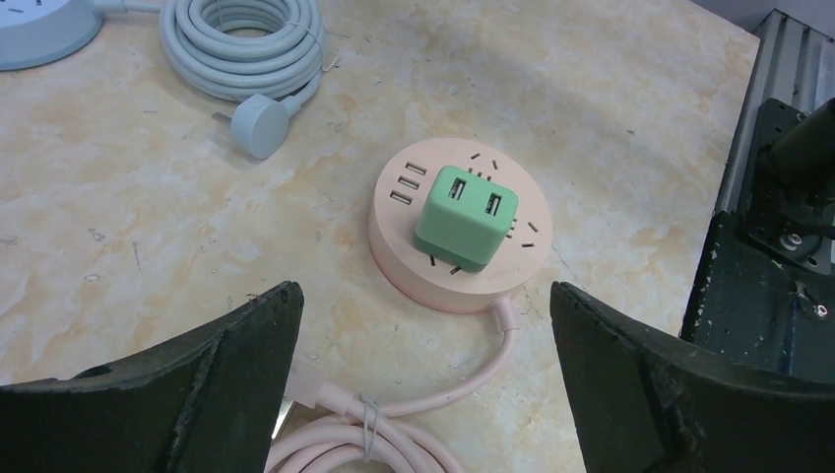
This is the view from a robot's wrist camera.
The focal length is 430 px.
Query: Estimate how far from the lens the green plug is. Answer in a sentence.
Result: The green plug sits about 19.3 cm away.
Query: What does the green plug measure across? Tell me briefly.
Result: Close to 3.9 cm.
